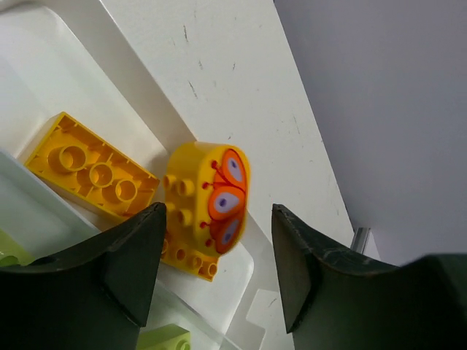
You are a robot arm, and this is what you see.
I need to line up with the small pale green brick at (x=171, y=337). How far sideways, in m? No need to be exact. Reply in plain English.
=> Centering the tool tip on the small pale green brick at (x=171, y=337) calls for a sideways translation of 0.03m to the left.
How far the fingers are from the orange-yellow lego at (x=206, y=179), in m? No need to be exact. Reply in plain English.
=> Measured from the fingertips, the orange-yellow lego at (x=206, y=179) is 0.02m away.
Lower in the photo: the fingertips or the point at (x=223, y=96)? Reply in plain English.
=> In the photo, the fingertips appear lower than the point at (x=223, y=96).
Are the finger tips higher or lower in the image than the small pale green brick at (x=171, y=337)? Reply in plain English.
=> In the image, the finger tips appear higher than the small pale green brick at (x=171, y=337).
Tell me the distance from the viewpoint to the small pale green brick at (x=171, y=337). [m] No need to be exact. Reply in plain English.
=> Relative to the camera, the small pale green brick at (x=171, y=337) sits at a depth of 0.18m.
